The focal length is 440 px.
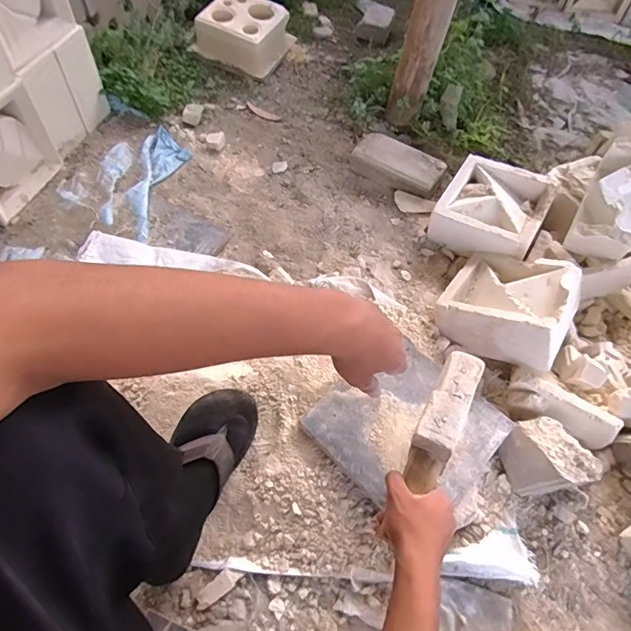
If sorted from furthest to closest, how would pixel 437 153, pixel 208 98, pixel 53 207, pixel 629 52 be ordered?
pixel 629 52 > pixel 208 98 > pixel 437 153 > pixel 53 207

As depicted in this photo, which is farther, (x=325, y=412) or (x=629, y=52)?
(x=629, y=52)

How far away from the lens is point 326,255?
3.096 ft

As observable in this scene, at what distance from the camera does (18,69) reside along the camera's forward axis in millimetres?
861

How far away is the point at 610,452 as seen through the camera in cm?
74.6

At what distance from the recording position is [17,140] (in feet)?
2.92

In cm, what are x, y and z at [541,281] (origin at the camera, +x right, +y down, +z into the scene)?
(41.3, -6.2, 80.0)

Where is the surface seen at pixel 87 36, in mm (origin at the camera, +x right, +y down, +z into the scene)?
(-534, -652, 1025)

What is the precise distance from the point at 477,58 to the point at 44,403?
1290 mm

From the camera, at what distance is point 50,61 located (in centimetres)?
90.4

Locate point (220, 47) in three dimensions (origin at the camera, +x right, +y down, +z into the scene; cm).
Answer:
(-28.3, -79.7, 130.3)

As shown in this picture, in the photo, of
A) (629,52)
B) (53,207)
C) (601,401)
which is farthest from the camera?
(629,52)

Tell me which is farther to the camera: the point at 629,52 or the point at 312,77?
the point at 629,52

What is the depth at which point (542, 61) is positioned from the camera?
1.41 metres

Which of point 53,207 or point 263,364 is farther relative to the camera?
point 53,207

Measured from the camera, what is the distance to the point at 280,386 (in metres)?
0.70

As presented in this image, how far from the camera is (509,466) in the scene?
70.1cm

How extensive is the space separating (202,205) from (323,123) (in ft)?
1.44

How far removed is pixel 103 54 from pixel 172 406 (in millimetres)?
949

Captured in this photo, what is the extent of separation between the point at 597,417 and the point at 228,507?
59.7 centimetres

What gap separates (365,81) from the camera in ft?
4.00

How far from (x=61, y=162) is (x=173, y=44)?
0.58 m

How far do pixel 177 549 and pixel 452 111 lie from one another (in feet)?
3.73
